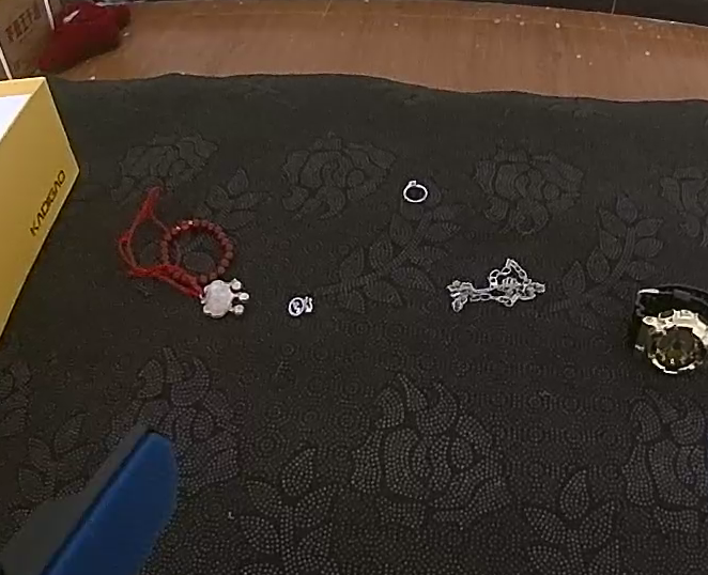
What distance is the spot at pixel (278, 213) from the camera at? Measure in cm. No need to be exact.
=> 52cm
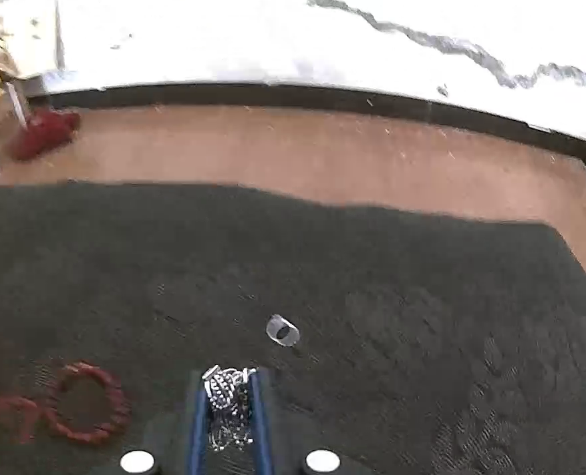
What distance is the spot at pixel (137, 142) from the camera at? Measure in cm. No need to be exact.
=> 134cm
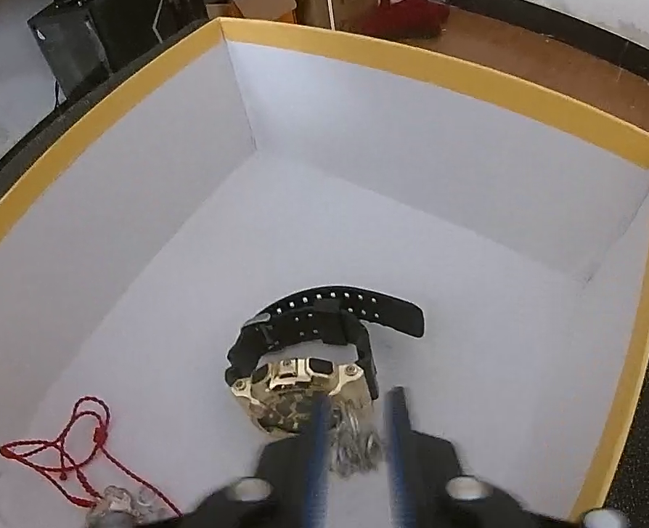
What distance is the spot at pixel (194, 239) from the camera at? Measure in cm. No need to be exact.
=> 26cm
